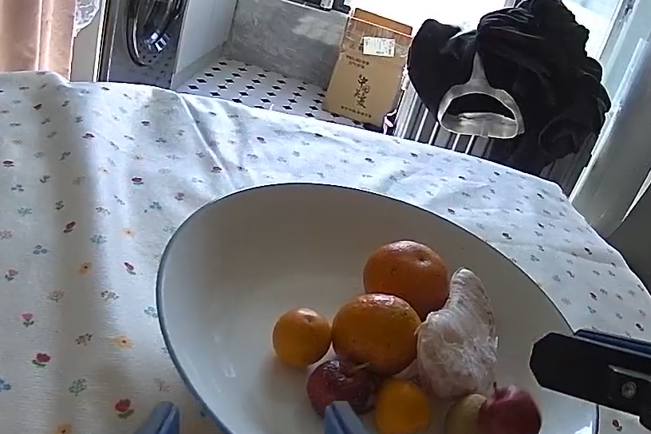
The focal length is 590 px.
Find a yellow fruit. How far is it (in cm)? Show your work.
Position in the image: (302, 334)
Opposite edges: (272, 337), (331, 337)
Span in pixels = 331 - 272 = 59 px
Real span ≈ 2.5 cm
Depth = focal length · real span / span in pixels = 590 · 2.5 / 59 = 25.0 cm
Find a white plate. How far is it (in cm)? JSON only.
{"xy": [254, 255], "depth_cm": 29.0}
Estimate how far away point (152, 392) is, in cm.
23.0
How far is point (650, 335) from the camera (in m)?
0.363
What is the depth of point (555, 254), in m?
0.411
